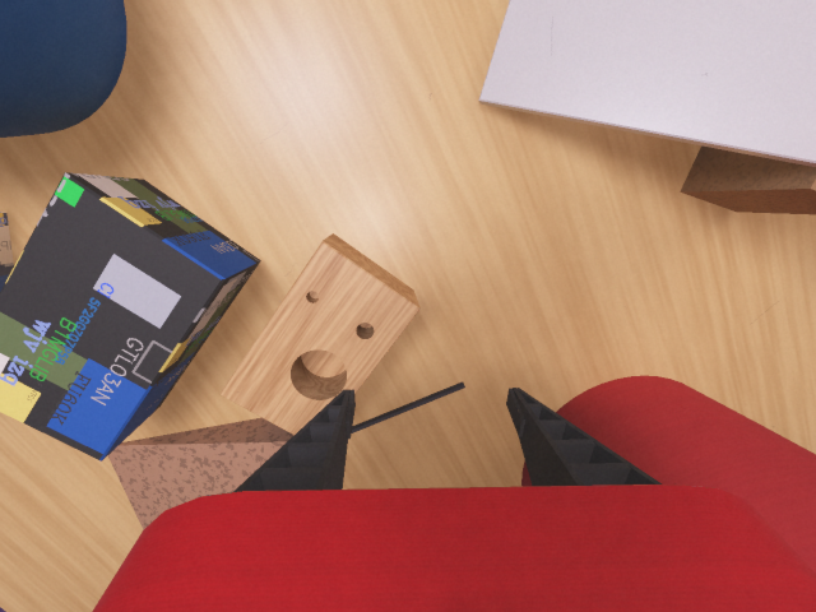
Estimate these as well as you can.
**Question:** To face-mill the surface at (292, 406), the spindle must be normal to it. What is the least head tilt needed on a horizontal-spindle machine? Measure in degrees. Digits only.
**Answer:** 90

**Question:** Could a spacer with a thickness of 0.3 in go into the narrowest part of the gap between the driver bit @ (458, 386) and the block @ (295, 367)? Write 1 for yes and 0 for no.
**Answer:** 1

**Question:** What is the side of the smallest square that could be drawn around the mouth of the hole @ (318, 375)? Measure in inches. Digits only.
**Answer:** 0.9

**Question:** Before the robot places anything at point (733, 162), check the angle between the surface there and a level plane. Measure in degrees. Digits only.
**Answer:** 90

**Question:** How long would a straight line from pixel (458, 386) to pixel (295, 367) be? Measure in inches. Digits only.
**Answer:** 3.1

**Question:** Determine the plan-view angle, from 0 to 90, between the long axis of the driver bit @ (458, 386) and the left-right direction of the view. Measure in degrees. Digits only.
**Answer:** 22

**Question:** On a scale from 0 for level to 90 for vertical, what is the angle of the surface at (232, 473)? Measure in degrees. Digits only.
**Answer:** 14

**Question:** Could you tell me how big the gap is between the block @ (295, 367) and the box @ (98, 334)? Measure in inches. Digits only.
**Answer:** 0.7

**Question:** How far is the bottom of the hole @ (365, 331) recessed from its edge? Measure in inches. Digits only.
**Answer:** 0.5

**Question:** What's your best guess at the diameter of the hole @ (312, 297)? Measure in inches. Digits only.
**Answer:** 0.2

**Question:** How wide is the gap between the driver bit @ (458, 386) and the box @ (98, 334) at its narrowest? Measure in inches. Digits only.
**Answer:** 3.1

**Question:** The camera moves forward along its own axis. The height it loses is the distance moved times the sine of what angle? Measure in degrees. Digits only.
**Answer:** 73

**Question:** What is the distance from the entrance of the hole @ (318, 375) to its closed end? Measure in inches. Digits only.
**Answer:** 0.8

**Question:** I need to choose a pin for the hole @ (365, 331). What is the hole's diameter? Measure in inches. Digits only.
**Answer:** 0.3

